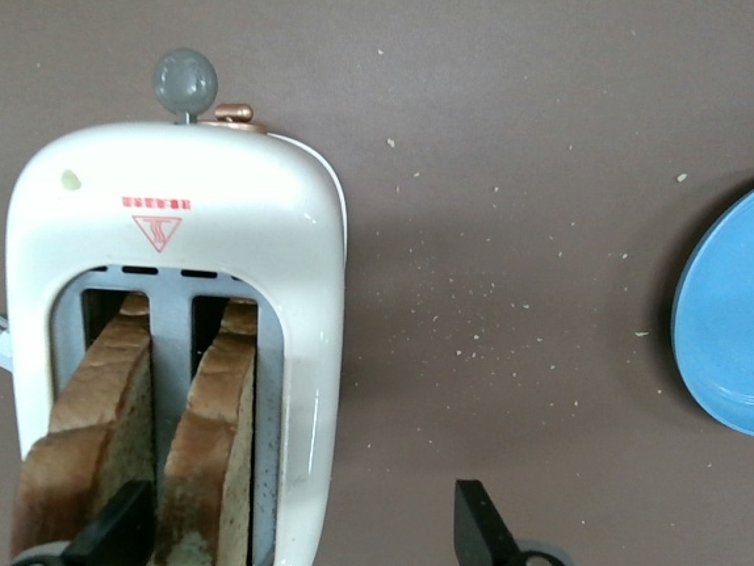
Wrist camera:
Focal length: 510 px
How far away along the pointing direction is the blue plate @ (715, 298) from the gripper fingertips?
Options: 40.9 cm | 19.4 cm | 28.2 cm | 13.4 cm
19.4 cm
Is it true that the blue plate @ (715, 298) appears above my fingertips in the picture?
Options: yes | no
yes
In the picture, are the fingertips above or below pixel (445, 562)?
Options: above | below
above
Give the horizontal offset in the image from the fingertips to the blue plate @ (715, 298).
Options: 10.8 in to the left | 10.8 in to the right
10.8 in to the right
